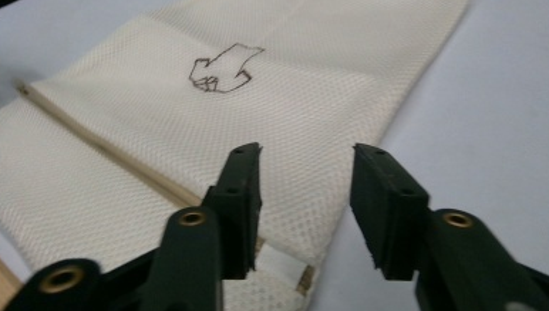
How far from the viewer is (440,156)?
0.580ft

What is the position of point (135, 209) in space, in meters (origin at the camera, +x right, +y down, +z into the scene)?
(-0.082, 0.032, 0.184)

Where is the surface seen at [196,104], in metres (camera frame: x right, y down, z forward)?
(-0.059, -0.039, 0.238)

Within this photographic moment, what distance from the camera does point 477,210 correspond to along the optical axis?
0.15 metres

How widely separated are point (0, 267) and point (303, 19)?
11.46 inches

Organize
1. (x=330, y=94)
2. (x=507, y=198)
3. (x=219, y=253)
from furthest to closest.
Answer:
(x=330, y=94) → (x=507, y=198) → (x=219, y=253)

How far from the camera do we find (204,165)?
0.634 feet

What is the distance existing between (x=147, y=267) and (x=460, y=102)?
0.21 m

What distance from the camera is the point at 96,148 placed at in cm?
22.3

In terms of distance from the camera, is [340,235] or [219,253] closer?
[219,253]

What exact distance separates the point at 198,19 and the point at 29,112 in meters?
0.18

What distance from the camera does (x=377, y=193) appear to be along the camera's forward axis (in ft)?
0.26

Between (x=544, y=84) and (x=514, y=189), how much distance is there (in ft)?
0.31

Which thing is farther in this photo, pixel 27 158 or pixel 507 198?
pixel 27 158

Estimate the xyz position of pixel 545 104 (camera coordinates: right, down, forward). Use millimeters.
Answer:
(170, -32, 190)

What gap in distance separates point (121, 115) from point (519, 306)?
9.93 inches

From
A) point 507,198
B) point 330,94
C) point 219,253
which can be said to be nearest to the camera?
point 219,253

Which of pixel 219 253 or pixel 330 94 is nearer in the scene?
pixel 219 253

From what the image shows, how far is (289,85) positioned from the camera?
0.770 ft

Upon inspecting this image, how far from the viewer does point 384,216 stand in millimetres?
74

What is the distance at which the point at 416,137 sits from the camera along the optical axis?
7.40 inches

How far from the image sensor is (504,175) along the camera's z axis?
6.43 inches
